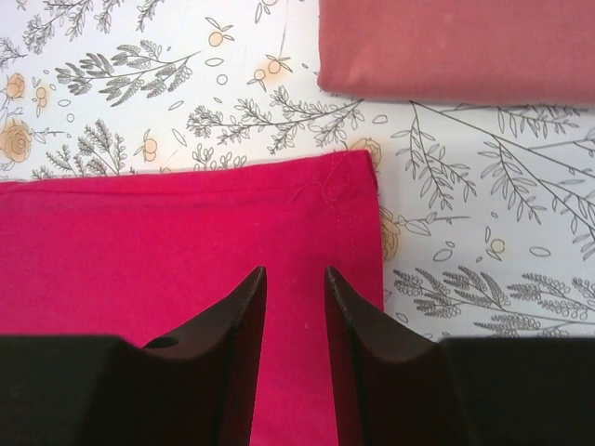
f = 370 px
Input: Distance, please: fingertips to the fabric at 488,51.
Output: 114 mm
